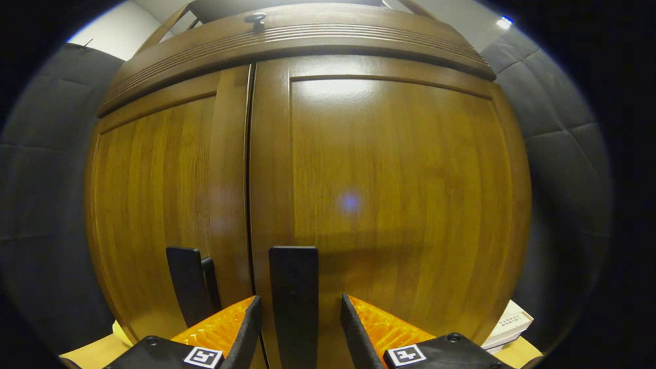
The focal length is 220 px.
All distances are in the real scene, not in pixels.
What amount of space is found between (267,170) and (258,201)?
0.027 m

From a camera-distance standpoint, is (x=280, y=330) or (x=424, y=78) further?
(x=424, y=78)

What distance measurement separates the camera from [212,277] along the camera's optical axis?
0.428ft

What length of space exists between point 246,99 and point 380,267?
0.188 metres

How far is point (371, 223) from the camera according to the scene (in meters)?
0.148

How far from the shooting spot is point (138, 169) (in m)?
0.146

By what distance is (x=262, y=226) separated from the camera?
0.145m

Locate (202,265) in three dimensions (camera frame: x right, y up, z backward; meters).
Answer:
(-0.088, -0.064, -0.119)

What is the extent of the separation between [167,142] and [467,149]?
268mm

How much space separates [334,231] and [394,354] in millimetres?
102

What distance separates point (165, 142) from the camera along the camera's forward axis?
0.492 ft

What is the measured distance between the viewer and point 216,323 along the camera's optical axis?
0.082 meters

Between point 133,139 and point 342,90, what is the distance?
219 millimetres

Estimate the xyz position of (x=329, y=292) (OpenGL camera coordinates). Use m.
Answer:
(0.003, -0.092, -0.141)

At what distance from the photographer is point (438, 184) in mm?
151

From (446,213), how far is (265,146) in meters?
0.152

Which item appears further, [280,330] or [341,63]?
[341,63]

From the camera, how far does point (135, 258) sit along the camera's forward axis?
13.6 cm

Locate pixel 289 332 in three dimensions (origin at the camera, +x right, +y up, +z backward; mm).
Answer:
(-25, -123, -118)

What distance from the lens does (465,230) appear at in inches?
5.80
